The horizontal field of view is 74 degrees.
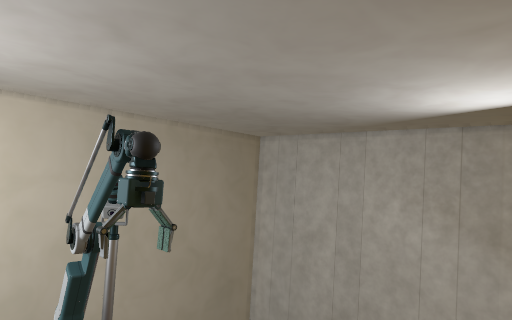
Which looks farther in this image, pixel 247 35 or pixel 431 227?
pixel 431 227

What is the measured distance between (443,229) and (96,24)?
9.474ft

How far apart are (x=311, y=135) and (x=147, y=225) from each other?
6.510 feet

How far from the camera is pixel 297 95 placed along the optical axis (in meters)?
2.067

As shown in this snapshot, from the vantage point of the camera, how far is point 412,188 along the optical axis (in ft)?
9.930

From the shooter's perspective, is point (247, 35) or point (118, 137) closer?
point (118, 137)

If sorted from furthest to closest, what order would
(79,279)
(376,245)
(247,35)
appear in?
(376,245) > (79,279) > (247,35)

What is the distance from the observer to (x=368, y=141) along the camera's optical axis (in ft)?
10.983

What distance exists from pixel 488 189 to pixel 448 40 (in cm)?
197.7

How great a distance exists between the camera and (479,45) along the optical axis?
1.184m

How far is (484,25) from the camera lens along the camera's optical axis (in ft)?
3.402

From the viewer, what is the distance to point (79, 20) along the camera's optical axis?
3.871ft

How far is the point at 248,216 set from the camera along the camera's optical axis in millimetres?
4235

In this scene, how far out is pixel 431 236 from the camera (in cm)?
289.0

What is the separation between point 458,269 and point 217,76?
246.1 centimetres

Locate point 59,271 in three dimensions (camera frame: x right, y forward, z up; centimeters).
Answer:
(-157.1, 270.6, -89.2)

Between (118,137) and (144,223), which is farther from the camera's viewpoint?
(144,223)

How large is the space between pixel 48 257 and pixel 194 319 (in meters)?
1.695

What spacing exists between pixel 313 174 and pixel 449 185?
135.7cm

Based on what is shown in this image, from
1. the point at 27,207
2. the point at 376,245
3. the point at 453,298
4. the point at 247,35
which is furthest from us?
the point at 376,245

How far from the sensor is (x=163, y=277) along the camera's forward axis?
133.18 inches

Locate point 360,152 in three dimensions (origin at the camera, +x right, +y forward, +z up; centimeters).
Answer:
(104.9, 339.8, 7.5)

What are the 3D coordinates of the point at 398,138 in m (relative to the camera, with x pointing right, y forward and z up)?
(1.325, 3.146, 0.200)
